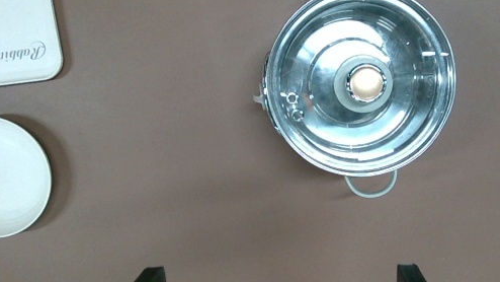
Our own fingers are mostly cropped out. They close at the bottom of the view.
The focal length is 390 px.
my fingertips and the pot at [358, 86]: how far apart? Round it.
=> ~0.32 metres.
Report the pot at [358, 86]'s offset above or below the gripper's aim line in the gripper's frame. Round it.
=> 0.07 metres up.
